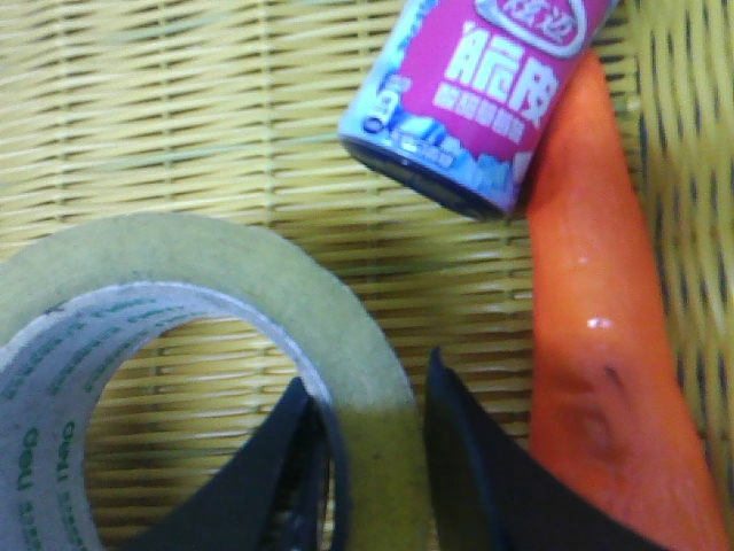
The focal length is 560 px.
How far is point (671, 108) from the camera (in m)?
0.143
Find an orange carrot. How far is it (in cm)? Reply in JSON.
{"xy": [596, 346], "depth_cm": 12.2}
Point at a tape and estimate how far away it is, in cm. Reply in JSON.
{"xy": [231, 277], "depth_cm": 9.8}
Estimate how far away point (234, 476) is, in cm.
7.8
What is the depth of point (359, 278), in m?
0.168
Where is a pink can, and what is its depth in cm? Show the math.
Pixel: (482, 93)
Opposite edges: (391, 35), (549, 113)
Span in pixels = sqrt((549 - 391)**2 + (113 - 35)**2) = 176 px
Actual span ~ 4.2 cm
Depth = focal length * actual span / span in pixels = 560 * 4.2 / 176 = 13.4 cm
